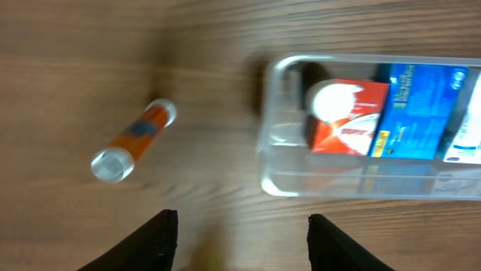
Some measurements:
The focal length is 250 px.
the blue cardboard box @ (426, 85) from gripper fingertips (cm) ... 27.4
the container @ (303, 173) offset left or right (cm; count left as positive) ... -6.7
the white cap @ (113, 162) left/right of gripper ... left
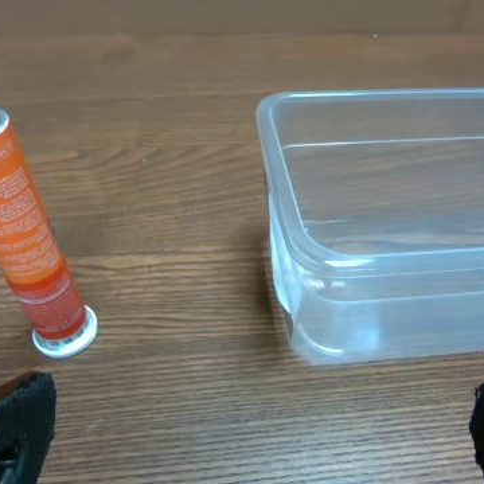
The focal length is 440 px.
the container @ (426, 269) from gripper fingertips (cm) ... 11.2
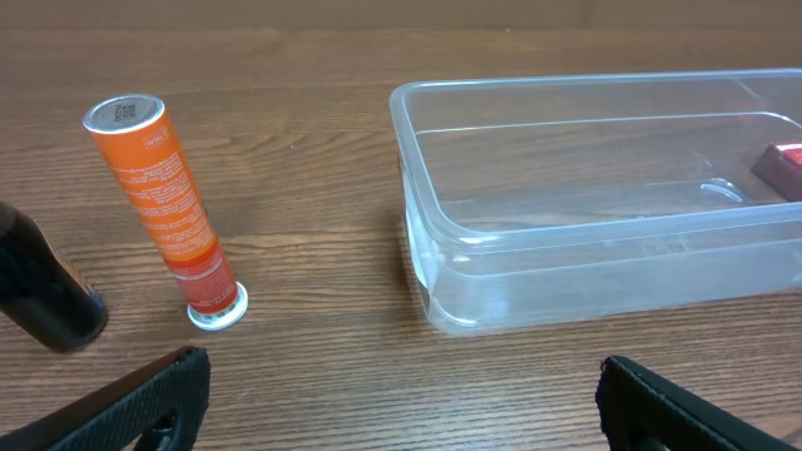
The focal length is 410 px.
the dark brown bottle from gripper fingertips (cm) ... 20.5
